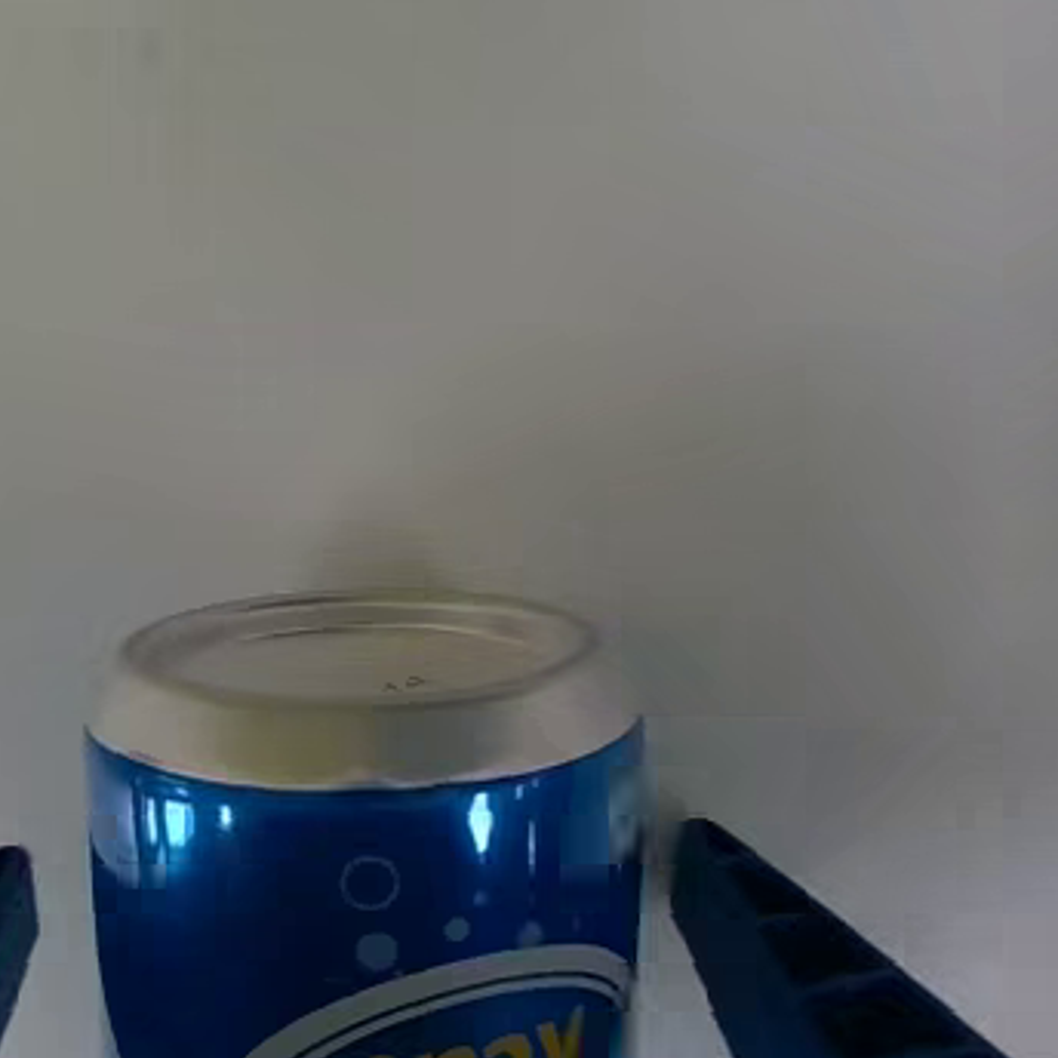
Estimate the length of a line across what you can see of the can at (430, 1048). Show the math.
Physical span ≈ 4.6 cm
Edges: (109, 1048), (628, 1048)
Span in pixels = 628 - 109 = 519 px
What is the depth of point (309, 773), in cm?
9.2
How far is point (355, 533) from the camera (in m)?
0.140
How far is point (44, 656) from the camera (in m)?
0.147
